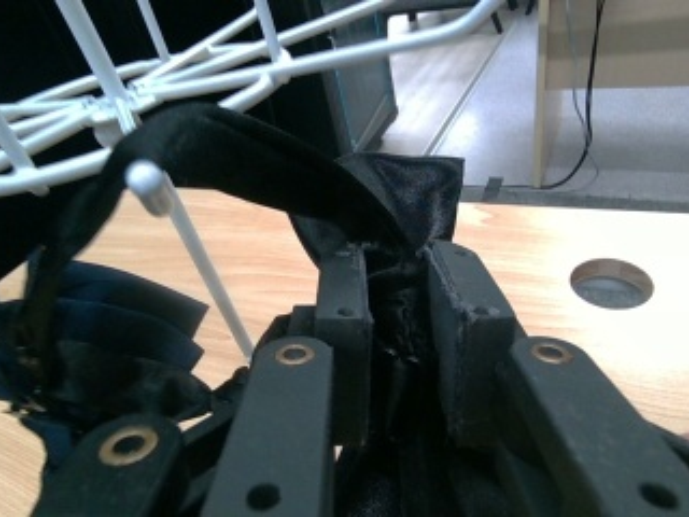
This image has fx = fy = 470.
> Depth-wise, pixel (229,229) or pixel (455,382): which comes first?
pixel (455,382)
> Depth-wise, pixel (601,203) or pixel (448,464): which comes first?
pixel (448,464)
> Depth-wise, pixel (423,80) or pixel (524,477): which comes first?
pixel (524,477)
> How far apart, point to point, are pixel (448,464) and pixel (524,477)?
~0.7 in
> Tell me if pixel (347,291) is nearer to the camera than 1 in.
no
